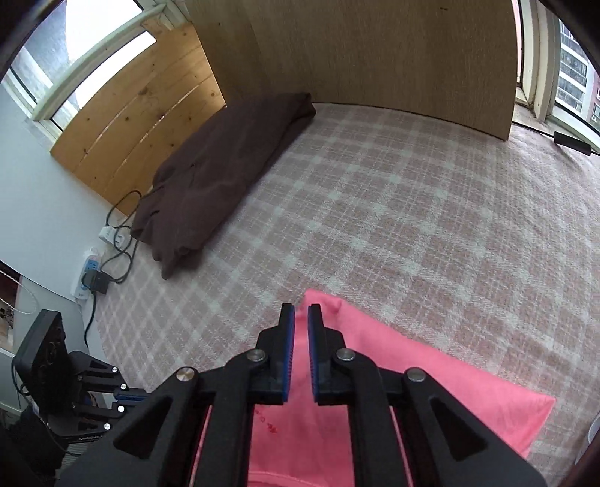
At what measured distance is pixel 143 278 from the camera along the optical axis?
0.287 metres

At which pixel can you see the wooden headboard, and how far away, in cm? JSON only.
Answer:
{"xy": [375, 56], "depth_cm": 20.3}

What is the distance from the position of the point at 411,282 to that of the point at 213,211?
0.678ft

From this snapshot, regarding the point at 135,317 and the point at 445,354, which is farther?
the point at 135,317

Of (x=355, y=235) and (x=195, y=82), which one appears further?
(x=195, y=82)

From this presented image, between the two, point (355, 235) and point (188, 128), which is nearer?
point (355, 235)

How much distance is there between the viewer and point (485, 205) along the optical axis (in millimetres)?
154

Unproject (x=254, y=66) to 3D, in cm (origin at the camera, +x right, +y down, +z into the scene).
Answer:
(-8.4, -33.3, 31.9)

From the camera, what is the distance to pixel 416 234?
0.171 metres

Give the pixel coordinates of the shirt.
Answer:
(442,378)

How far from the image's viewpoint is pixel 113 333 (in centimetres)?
26.9

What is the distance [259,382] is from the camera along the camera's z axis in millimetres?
68

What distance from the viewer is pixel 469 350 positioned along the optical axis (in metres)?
0.118

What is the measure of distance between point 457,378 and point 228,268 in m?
0.221

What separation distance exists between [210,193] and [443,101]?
0.301 m

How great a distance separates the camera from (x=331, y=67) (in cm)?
25.3

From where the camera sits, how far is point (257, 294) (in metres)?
0.203

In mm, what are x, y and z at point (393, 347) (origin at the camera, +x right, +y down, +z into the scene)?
(58, 62, 127)

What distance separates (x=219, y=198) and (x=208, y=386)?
8.40 inches
